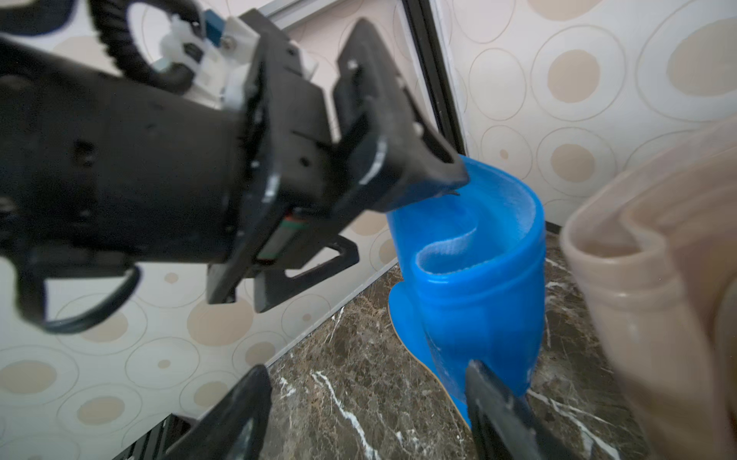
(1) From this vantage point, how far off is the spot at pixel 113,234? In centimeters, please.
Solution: Its depth is about 7.1 cm.
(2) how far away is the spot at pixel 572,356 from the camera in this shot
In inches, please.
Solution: 11.2 in or so.
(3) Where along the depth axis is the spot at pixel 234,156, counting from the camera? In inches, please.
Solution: I'd say 3.4 in.
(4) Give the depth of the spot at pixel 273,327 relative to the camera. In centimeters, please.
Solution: 52.0 cm, roughly.
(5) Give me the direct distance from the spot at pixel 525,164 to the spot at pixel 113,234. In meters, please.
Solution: Estimated: 0.511 m.
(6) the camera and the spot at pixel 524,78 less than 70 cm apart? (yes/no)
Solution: Yes
